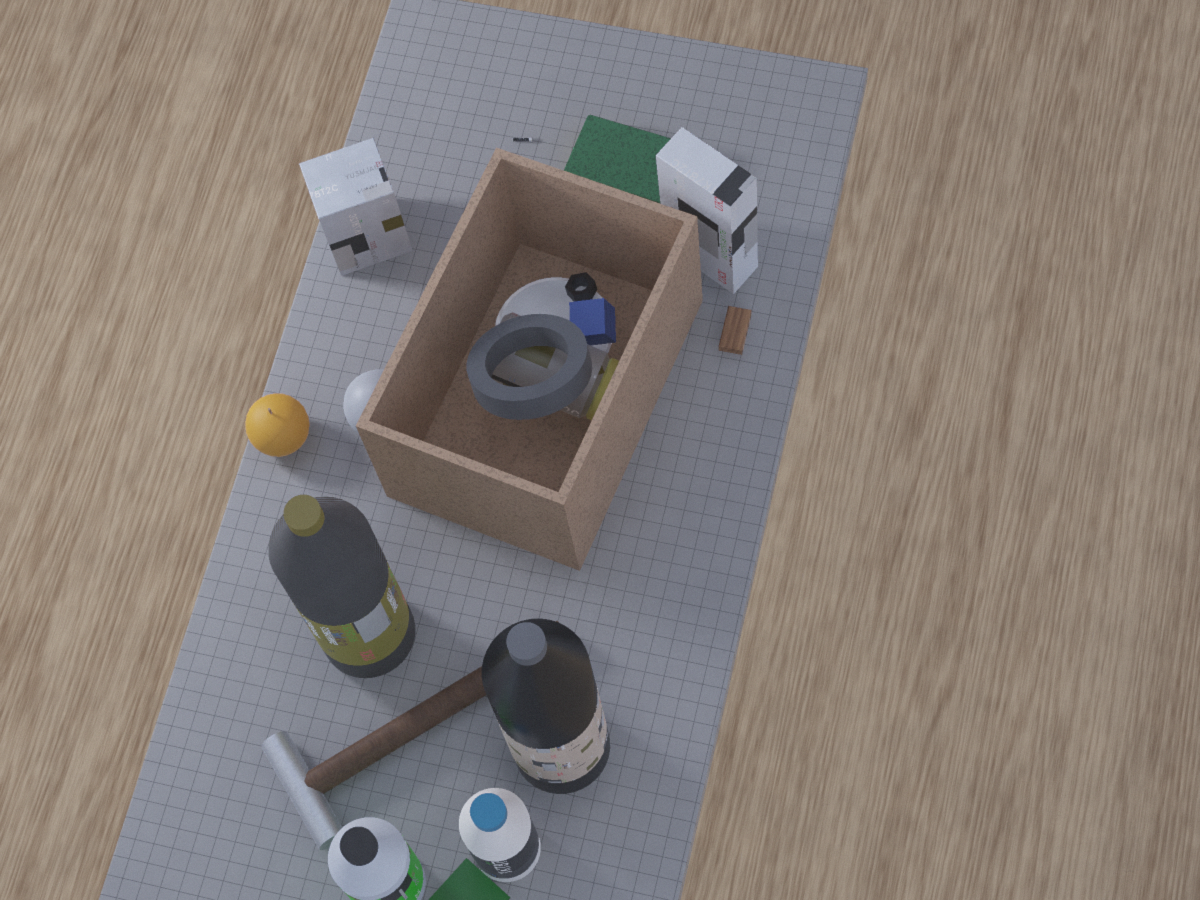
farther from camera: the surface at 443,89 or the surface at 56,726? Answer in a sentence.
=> Comparing the surface at 443,89 with the surface at 56,726, the object at greater depth is the surface at 56,726.
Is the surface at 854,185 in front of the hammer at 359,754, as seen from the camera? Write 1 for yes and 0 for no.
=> 0
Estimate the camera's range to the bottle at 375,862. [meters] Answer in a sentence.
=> The bottle at 375,862 appears at a camera distance of 1.81 m.
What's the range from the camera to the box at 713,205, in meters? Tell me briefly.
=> The depth of the box at 713,205 is 2.00 m.
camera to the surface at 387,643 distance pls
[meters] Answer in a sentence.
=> The surface at 387,643 lies at roughly 1.96 m from the camera.
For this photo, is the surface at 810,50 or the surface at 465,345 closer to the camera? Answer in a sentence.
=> Between the surface at 810,50 and the surface at 465,345, the one more in the foreground is the surface at 465,345.
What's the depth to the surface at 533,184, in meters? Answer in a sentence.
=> Along the camera's viewing axis, the surface at 533,184 is 2.04 m out.
